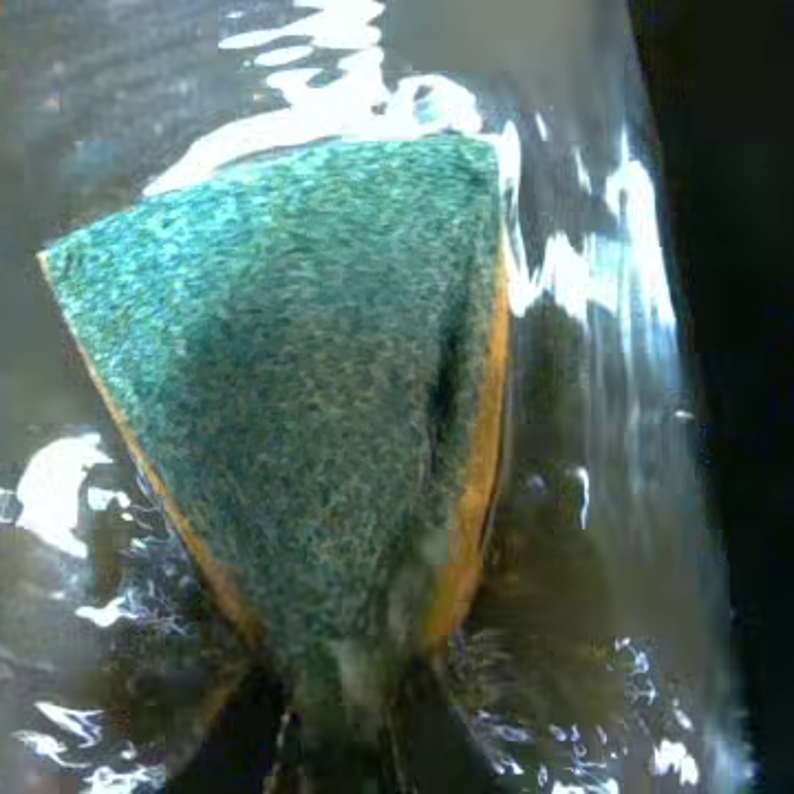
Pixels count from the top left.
* **Vertical direction from the gripper axis to the green-faced sponge at pixel (296, 398) in wrist view:** Up
* **the green-faced sponge at pixel (296, 398) offset left or right of the gripper:** 0.2 inches to the left
* **the green-faced sponge at pixel (296, 398) depth along approach from the jaw tips:** 0.5 inches
